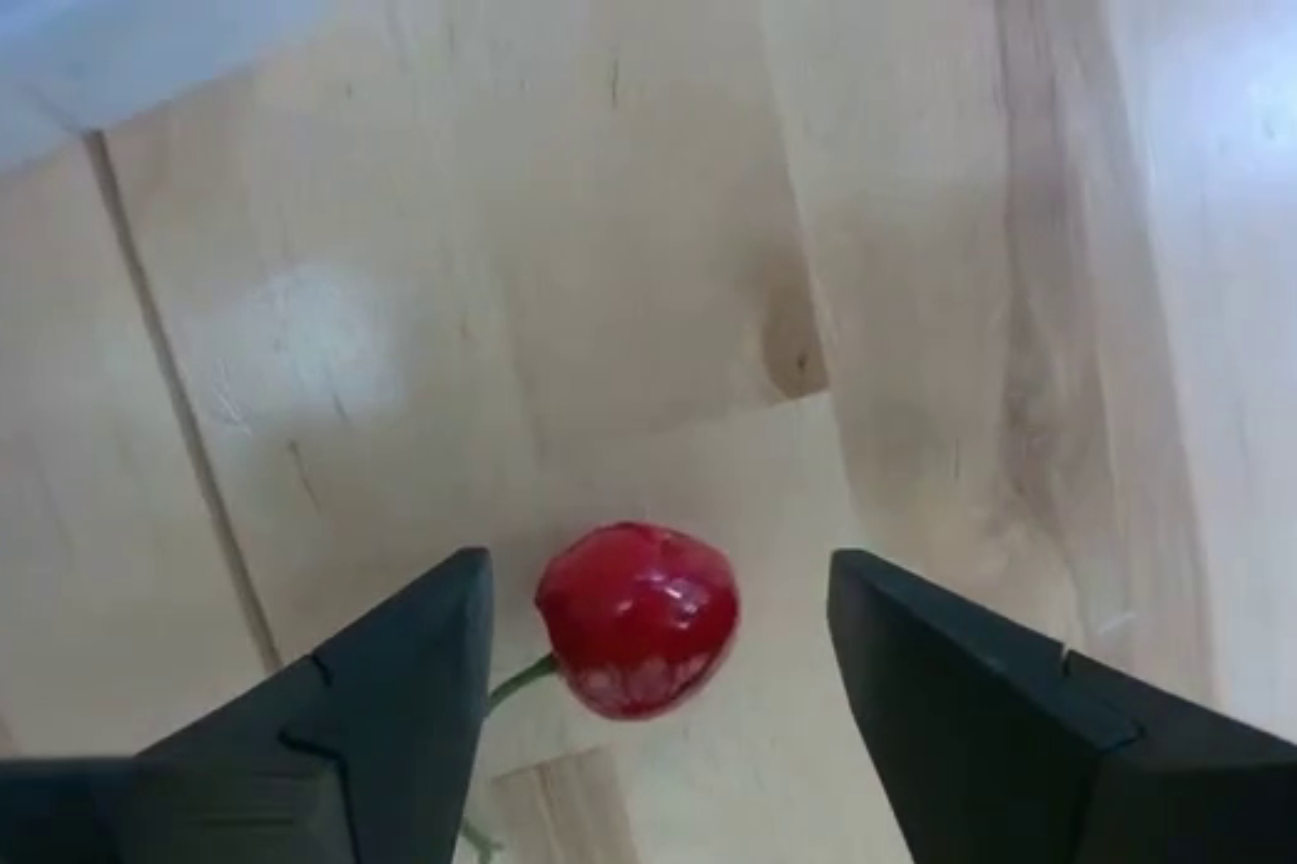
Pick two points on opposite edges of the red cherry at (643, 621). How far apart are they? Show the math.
Physical size: about 2.6 cm
Opposite edges: (540, 618), (736, 625)
Size in the image = sqrt((736 - 540)^2 + (625 - 618)^2) = 196 px
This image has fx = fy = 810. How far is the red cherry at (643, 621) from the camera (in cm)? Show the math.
Distance from the camera = focal length * physical size / size in the image = 810 * 2.6 / 196 = 10.7 cm
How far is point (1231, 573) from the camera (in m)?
0.134
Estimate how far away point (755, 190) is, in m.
0.112
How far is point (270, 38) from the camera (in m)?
0.100
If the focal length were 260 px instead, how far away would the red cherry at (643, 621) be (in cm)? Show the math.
Distance from the camera = focal length * physical size / size in the image = 260 * 2.6 / 196 = 3.4 cm
